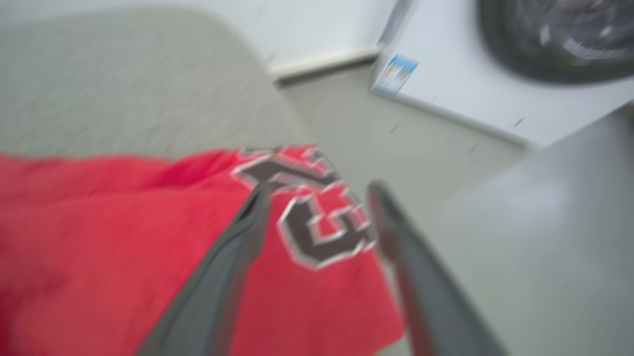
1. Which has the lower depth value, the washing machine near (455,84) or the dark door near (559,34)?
The dark door.
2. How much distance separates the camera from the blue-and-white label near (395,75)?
76.9 cm.
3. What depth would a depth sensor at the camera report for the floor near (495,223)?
75.4 cm.
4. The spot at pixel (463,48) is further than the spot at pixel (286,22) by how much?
9.0 cm.
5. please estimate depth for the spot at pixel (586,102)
67.0 cm.
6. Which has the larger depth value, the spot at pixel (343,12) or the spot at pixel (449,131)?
The spot at pixel (449,131).
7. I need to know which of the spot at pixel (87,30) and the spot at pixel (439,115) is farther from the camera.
The spot at pixel (439,115).
